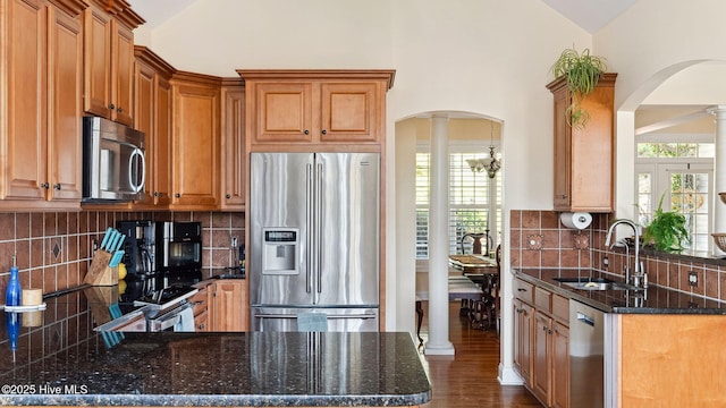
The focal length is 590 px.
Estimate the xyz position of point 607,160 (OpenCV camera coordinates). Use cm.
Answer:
(174, -31, 418)

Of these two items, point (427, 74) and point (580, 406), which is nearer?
point (580, 406)

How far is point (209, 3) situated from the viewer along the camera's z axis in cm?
474

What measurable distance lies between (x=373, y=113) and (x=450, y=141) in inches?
175

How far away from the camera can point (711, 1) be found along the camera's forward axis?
3117 millimetres

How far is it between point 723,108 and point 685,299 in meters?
2.34

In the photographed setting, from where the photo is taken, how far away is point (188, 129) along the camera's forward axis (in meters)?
4.33

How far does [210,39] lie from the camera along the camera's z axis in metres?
4.75

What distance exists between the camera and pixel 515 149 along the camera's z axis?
4734 millimetres

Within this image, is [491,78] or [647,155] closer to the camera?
[491,78]

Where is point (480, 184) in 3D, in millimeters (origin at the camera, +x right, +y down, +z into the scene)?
(1749, -296, 8734)

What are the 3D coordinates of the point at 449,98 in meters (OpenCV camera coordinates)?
(0.70, -0.86, 4.73)

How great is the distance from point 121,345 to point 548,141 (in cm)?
369

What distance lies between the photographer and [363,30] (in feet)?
15.4

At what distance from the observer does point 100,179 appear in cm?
286

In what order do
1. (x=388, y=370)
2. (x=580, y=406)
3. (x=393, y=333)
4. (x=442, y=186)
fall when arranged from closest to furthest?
(x=388, y=370) < (x=393, y=333) < (x=580, y=406) < (x=442, y=186)

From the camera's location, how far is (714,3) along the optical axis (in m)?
3.09

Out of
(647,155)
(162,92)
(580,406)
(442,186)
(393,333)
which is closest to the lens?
(393,333)

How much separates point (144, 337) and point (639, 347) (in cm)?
228

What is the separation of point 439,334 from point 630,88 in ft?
9.35

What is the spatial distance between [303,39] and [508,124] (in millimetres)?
1791

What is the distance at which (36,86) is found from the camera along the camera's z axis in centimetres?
240
